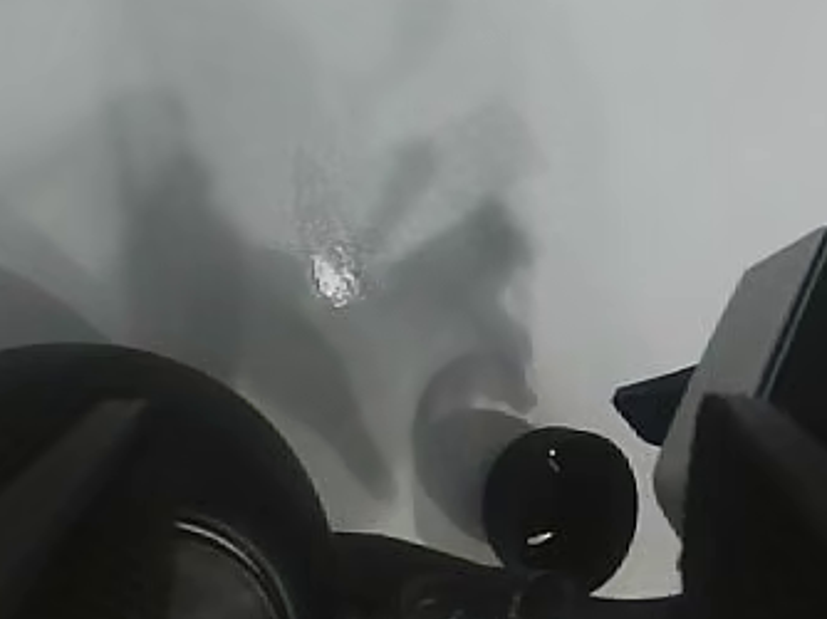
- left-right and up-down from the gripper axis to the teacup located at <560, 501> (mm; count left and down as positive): (-46, +161)
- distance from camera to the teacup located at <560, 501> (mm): 383
